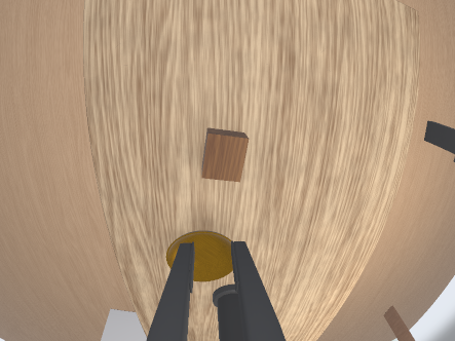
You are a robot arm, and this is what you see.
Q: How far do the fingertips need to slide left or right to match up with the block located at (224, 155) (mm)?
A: 22 mm right, roughly.
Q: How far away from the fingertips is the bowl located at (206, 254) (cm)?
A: That's about 33.5 cm.
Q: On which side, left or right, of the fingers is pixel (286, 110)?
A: From what I can see, right.
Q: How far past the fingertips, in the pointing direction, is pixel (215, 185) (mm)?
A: Still 240 mm.
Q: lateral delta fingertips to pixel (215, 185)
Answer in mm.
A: Approximately 10 mm right.
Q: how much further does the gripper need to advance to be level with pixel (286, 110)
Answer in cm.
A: Around 24.4 cm to go.
